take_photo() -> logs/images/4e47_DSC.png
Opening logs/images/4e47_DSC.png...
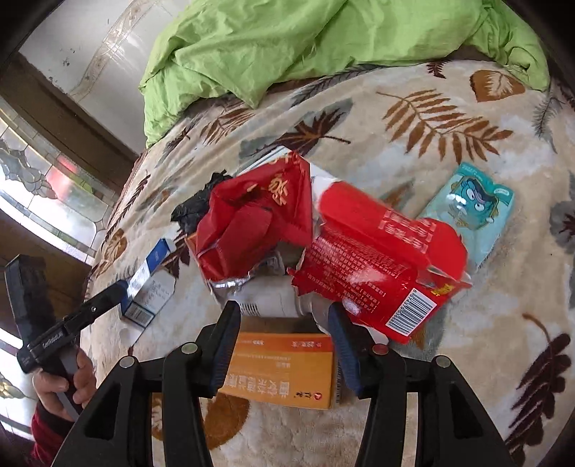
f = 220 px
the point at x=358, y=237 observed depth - 4.1 inches
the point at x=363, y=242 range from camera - 4.1 inches
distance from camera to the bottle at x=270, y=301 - 5.6 inches
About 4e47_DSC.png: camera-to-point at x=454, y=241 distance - 3.3 inches
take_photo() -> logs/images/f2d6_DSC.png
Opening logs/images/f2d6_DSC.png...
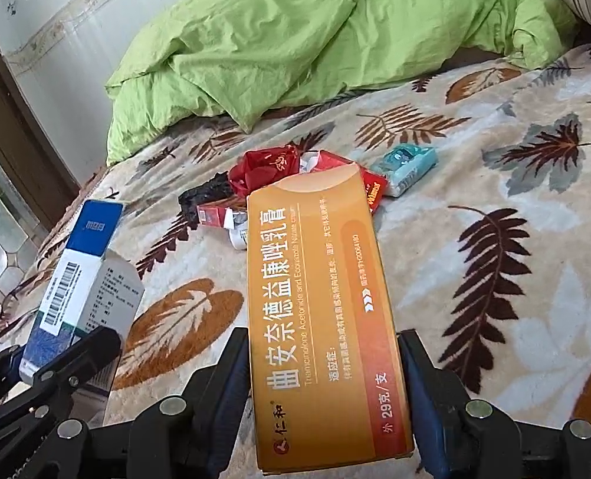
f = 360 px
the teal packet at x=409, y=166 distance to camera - 13.7 inches
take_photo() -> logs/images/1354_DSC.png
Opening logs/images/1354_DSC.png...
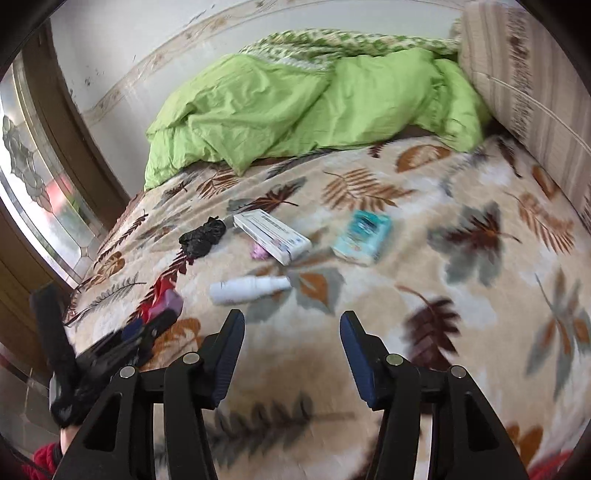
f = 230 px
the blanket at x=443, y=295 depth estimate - 7.7 inches
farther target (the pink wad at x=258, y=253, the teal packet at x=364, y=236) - the pink wad
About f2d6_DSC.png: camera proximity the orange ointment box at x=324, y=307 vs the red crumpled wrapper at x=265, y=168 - the orange ointment box
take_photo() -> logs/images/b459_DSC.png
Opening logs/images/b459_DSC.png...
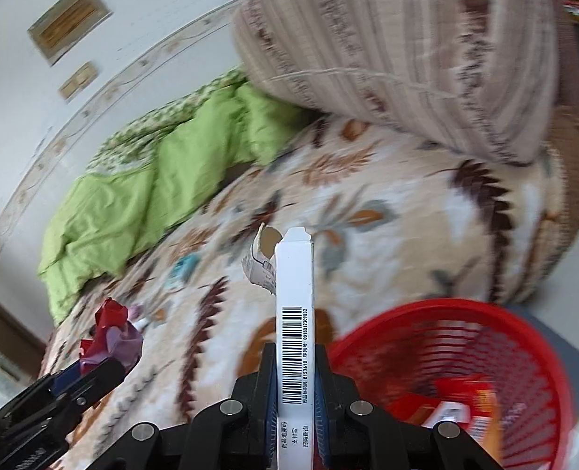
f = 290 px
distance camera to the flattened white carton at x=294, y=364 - 3.7 inches
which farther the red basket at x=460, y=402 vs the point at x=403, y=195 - the point at x=403, y=195
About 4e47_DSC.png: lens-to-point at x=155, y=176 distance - 16.3 inches
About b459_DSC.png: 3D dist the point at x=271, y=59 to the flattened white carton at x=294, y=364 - 27.3 inches
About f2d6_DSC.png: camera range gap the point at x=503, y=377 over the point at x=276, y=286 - 2.3 inches
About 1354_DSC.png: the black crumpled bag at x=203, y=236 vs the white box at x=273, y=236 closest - the white box
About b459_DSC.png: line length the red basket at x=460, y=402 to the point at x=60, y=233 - 40.8 inches
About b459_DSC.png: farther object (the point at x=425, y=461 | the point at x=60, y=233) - the point at x=60, y=233
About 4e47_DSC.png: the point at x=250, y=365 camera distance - 4.9 inches
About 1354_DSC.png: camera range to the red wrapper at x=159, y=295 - 8.6 inches
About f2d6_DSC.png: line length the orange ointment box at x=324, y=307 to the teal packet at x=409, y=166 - 10.9 inches
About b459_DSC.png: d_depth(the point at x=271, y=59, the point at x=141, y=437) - 21.5 inches
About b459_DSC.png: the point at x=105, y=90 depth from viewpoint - 33.9 inches
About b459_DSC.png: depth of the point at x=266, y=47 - 22.4 inches
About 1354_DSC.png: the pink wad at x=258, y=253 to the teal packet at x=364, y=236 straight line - 5.4 inches
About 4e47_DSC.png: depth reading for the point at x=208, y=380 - 2.5 inches
